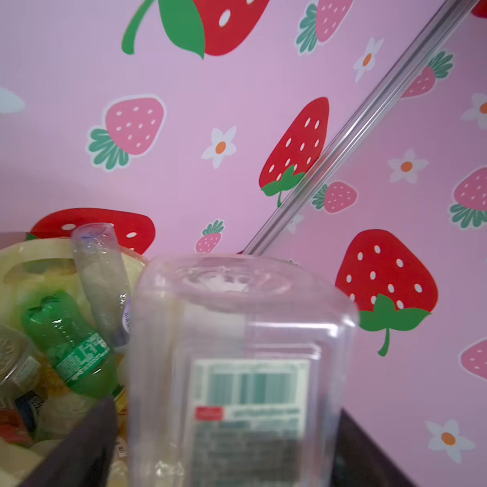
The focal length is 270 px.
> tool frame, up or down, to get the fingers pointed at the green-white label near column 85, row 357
Down.
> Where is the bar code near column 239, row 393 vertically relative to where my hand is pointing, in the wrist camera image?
Up: 0.03 metres.
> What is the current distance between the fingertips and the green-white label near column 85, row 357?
0.29 metres.
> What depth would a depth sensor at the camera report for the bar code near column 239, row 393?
0.07 metres.
